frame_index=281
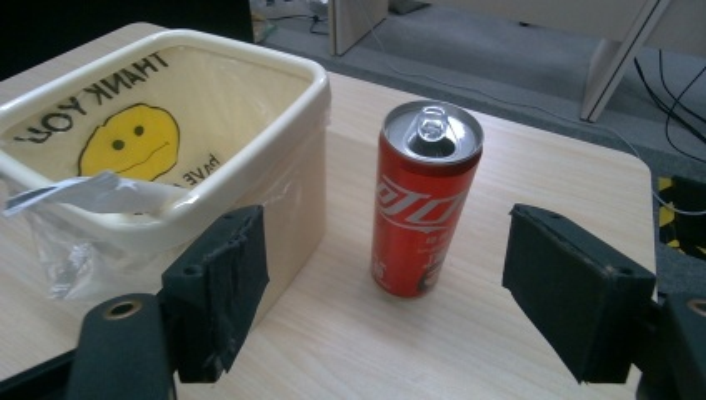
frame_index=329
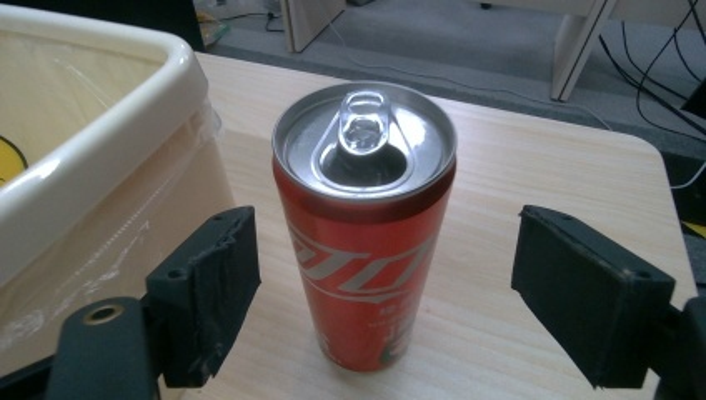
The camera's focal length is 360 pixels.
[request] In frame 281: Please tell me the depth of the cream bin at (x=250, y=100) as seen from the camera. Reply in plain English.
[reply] Seen from the camera, the cream bin at (x=250, y=100) lies at a depth of 286 mm.
